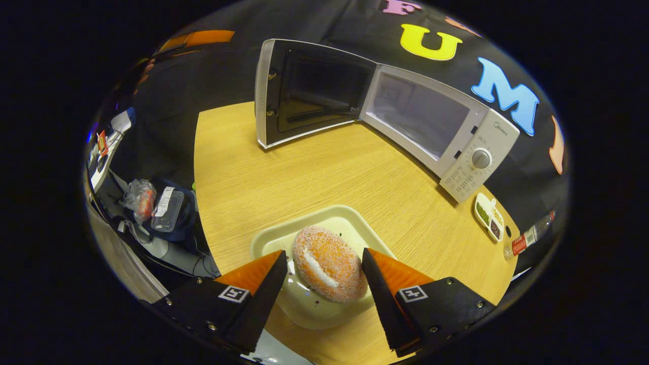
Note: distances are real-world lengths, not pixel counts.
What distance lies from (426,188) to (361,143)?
194mm

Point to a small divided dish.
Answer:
(489, 217)

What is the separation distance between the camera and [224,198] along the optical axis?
8.39 inches

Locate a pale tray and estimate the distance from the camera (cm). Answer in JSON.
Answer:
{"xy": [346, 220], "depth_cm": 22.8}

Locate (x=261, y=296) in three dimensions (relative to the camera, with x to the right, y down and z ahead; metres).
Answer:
(-0.039, 0.077, 0.073)

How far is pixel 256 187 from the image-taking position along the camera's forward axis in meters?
0.237

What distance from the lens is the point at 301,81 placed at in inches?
8.88

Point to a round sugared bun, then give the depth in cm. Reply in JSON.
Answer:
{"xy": [330, 263], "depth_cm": 13.5}

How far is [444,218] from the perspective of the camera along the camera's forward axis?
251 millimetres

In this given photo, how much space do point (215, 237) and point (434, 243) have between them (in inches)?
13.03

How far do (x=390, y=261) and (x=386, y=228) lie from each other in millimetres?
108

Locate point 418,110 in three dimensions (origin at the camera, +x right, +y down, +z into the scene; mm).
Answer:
(229, -213, 312)

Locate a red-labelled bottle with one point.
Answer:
(527,236)

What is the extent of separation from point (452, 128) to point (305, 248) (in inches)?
15.17

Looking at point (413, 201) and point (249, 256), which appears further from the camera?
point (413, 201)

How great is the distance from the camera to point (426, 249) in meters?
0.202

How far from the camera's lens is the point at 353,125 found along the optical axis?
442mm

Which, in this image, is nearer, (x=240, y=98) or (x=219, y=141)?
(x=219, y=141)

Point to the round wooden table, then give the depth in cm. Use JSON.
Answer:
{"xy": [324, 177], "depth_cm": 27.6}

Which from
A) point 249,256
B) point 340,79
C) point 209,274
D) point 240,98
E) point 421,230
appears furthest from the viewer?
point 240,98

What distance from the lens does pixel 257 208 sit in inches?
8.36

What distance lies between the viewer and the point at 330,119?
0.359 metres
